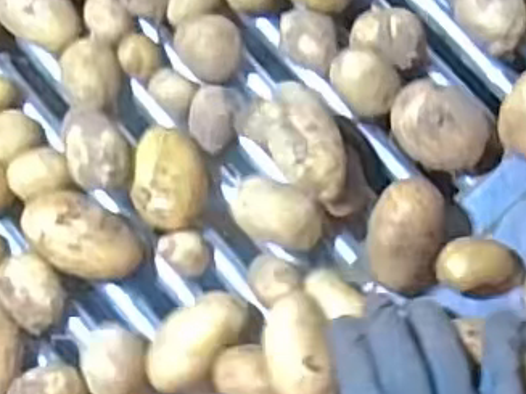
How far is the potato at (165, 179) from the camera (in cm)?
55.5
